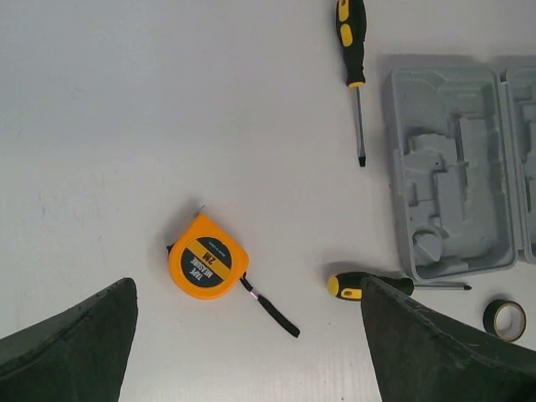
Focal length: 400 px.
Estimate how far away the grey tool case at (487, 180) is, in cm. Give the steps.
Actual size ≈ 20.3 cm
Edge pixels: (481, 65), (493, 270)
Size in the image = √((493 − 481)² + (270 − 65)²) = 205 px
Depth = focal length × actual size / size in the image = 400 × 20.3 / 205 = 39.6 cm
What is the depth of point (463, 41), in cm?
40.5
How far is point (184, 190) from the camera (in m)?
0.337
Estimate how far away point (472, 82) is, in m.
0.393
